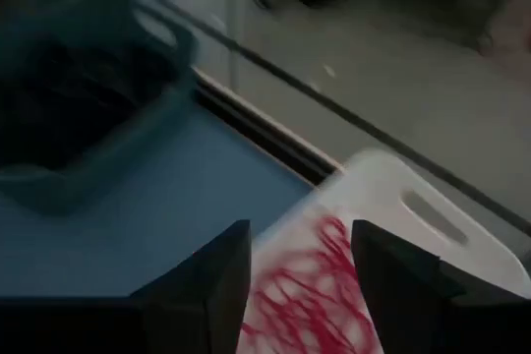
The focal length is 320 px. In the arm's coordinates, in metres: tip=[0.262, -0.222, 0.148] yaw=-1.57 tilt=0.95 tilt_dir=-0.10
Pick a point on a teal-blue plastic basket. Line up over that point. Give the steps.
Teal-blue plastic basket: pixel (76, 182)
Where the gripper would land: (260, 319)
Gap right in the image ≈ -0.143 m
Gap up in the image ≈ 0.082 m
Image right, in the arm's axes = (cos(yaw), sin(yaw)) = (cos(-1.57), sin(-1.57)) = (0.001, -1.000)
Image up, in the arm's axes = (-sin(yaw), cos(yaw)) = (1.000, 0.001)
Move = gap right · image right + gap up · image up = -0.143 · (0.001, -1.000) + 0.082 · (1.000, 0.001) = (0.082, 0.143) m
Target = tip + move = (0.262, -0.222) + (0.082, 0.143) = (0.344, -0.079) m
Distance to move = √(0.082² + 0.143²) = 0.165 m
Already lined up (within 0.02 m)? 0.165 ≥ 0.02, so no
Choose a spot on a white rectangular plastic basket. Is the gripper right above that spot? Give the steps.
White rectangular plastic basket: pixel (449, 221)
Where the gripper would land: (260, 319)
Gap right in the image ≈ 0.130 m
Gap up in the image ≈ 0.057 m
Image right, in the arm's axes = (cos(yaw), sin(yaw)) = (cos(-1.57), sin(-1.57)) = (0.001, -1.000)
Image up, in the arm's axes = (-sin(yaw), cos(yaw)) = (1.000, 0.001)
Move = gap right · image right + gap up · image up = 0.130 · (0.001, -1.000) + 0.057 · (1.000, 0.001) = (0.057, -0.130) m
Target = tip + move = (0.262, -0.222) + (0.057, -0.130) = (0.319, -0.352) m
Distance to move = √(0.057² + (-0.130)²) = 0.142 m
Lined up (within 0.02 m)? 0.142 ≥ 0.02, so no
